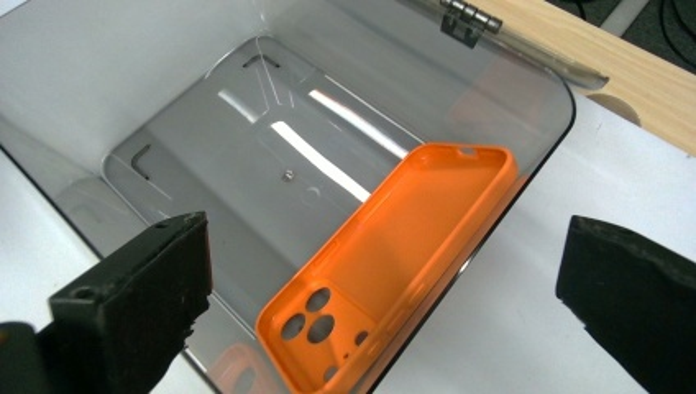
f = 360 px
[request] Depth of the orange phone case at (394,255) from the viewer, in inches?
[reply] 7.5 in
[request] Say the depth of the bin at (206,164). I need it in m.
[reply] 0.244 m
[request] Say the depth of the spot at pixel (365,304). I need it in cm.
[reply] 17.7 cm
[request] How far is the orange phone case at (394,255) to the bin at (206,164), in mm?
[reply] 143 mm
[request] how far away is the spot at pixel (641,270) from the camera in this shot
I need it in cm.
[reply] 6.8 cm
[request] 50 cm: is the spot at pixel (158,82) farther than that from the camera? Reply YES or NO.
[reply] NO
